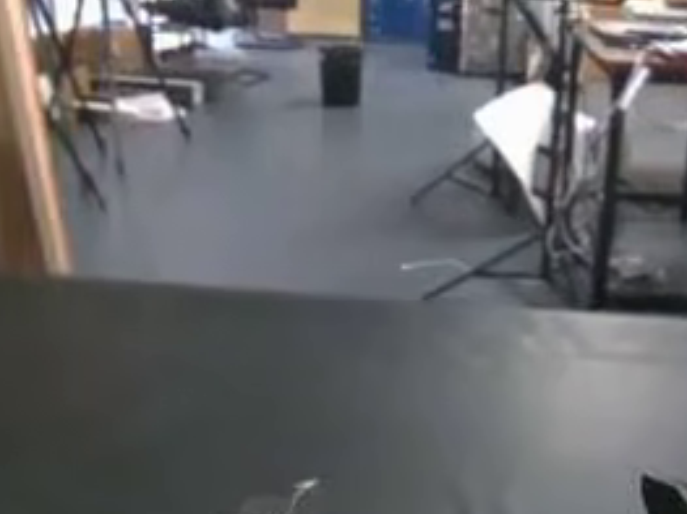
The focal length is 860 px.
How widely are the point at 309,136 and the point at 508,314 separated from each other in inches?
157.79

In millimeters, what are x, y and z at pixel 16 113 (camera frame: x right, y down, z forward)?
(-406, -180, 1146)

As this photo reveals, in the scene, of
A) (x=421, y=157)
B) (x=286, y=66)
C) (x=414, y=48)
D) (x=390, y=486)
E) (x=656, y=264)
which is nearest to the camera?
(x=390, y=486)

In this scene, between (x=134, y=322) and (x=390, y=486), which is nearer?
(x=390, y=486)

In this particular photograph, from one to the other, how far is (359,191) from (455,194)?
0.407m

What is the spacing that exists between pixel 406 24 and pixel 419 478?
7.176 metres

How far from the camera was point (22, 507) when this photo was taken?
1.401 ft

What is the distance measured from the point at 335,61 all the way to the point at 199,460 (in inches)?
198.93

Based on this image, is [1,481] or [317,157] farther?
[317,157]

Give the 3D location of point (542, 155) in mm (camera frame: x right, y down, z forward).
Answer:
(775, -393, 3284)

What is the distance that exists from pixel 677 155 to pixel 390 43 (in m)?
3.974

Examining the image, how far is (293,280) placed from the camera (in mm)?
2781

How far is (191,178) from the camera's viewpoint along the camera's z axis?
3.844 metres

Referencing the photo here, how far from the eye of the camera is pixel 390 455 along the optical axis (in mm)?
456

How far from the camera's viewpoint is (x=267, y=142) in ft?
14.570

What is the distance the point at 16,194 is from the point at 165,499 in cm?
92.1

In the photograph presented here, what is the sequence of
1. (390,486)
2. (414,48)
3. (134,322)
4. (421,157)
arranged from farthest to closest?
1. (414,48)
2. (421,157)
3. (134,322)
4. (390,486)

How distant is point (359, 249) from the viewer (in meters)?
3.023

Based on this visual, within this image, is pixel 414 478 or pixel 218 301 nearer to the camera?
pixel 414 478

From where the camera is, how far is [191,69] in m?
6.023

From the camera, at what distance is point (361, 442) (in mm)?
467

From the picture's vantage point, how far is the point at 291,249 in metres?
3.039

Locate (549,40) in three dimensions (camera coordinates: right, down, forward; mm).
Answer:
(922, -959, 3770)
